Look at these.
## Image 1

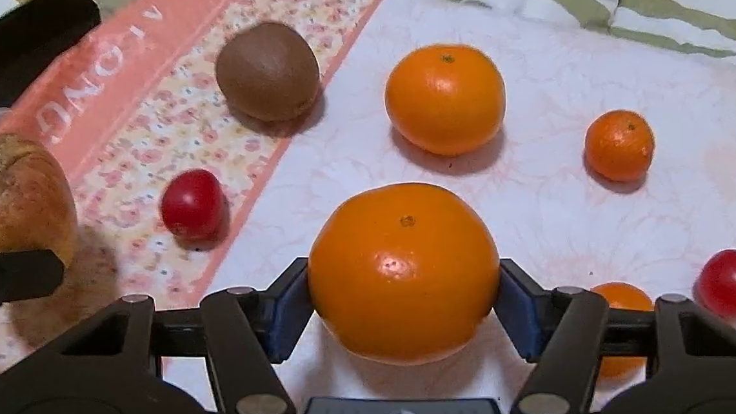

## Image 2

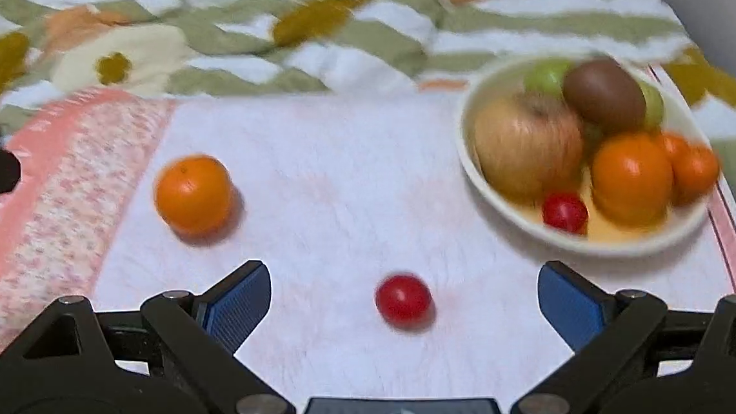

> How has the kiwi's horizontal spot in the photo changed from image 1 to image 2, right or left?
Right.
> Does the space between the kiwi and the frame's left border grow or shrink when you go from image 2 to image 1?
Shrink.
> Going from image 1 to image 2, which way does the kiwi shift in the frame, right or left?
Right.
